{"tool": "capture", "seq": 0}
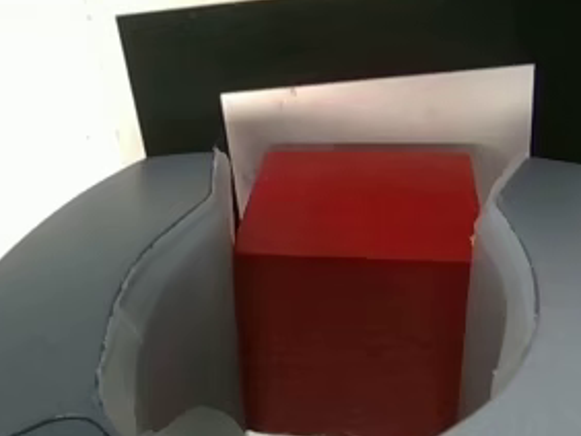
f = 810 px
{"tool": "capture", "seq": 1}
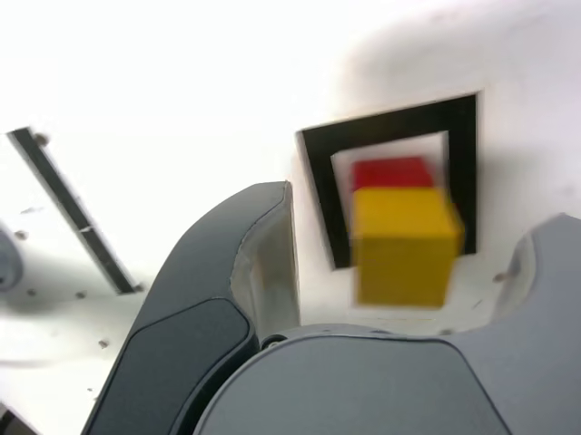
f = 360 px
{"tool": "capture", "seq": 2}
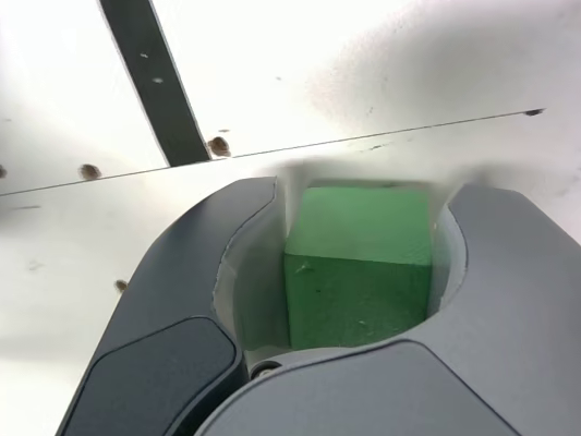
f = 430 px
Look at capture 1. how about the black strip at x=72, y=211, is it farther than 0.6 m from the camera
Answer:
No.
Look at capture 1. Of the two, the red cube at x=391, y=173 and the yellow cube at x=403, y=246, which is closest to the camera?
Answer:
yellow cube
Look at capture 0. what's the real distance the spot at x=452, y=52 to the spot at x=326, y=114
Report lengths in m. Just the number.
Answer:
0.027
